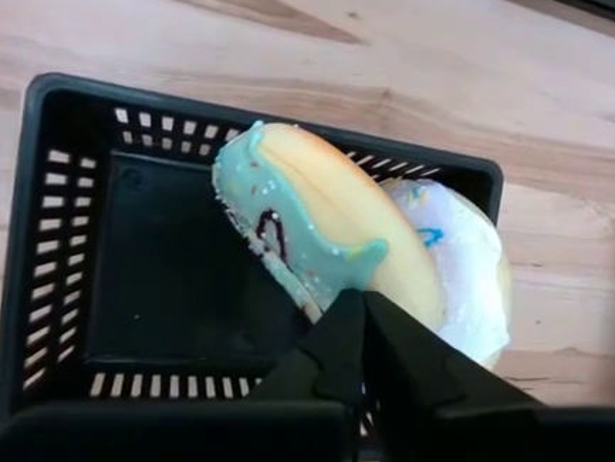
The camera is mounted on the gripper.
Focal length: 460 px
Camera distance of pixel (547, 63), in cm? 23.4 cm
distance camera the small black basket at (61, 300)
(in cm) 16.2 cm
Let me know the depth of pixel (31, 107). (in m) 0.129 m
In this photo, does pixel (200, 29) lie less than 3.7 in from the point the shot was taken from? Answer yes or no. no
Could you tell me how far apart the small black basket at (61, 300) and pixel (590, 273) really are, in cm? 26.1 cm
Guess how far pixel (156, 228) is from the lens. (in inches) 7.4 in
